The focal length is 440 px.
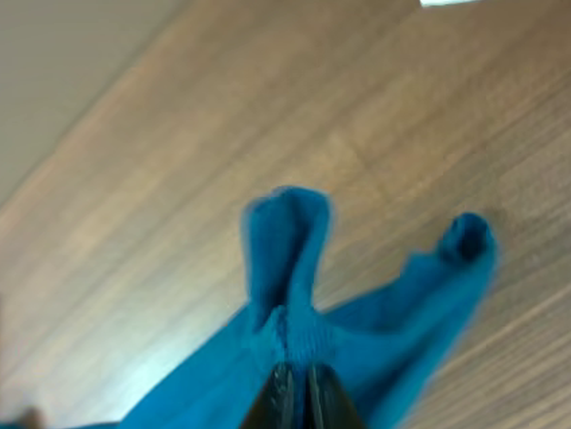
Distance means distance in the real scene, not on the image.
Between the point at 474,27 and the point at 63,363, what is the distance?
1.813ft

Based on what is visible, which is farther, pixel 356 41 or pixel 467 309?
pixel 356 41

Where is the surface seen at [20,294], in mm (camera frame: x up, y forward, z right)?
(-105, 586, -345)

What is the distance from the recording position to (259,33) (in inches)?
18.96

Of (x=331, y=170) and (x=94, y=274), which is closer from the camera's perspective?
(x=331, y=170)

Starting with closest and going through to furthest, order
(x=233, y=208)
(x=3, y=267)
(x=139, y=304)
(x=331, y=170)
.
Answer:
(x=331, y=170) < (x=233, y=208) < (x=139, y=304) < (x=3, y=267)

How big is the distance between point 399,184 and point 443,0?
170 mm

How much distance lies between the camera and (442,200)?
0.341 m

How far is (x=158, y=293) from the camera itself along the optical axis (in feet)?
1.533

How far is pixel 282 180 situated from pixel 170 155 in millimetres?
157

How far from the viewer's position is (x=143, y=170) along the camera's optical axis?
0.523 metres

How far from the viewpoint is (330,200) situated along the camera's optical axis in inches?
15.35

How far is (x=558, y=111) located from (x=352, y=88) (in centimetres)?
17.3

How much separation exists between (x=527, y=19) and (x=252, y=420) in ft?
1.268

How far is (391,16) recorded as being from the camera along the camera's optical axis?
0.403 metres

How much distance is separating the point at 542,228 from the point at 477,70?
0.140 m

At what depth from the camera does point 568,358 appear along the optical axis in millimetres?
275

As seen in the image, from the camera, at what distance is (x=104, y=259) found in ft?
1.708

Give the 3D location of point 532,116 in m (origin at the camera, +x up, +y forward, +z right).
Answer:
(0.074, 0.321, 0.188)

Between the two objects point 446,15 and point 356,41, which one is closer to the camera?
point 446,15

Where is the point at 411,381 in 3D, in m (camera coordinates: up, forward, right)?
(-0.122, 0.311, 0.092)

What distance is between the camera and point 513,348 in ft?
0.958

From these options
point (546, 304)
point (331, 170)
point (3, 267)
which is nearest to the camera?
point (546, 304)
